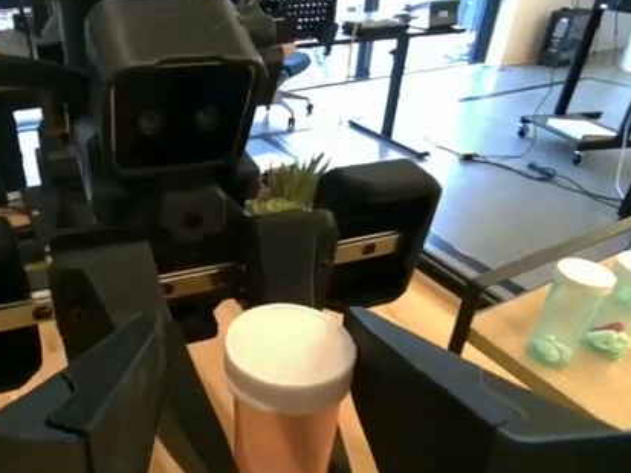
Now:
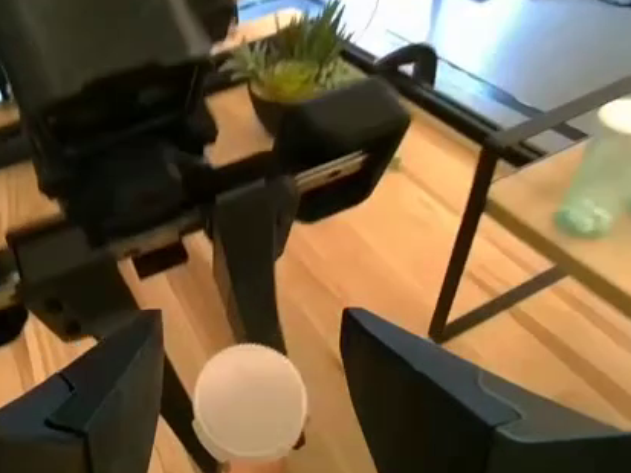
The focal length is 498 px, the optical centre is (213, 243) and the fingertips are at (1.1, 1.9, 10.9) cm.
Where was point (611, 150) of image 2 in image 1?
[567, 295]
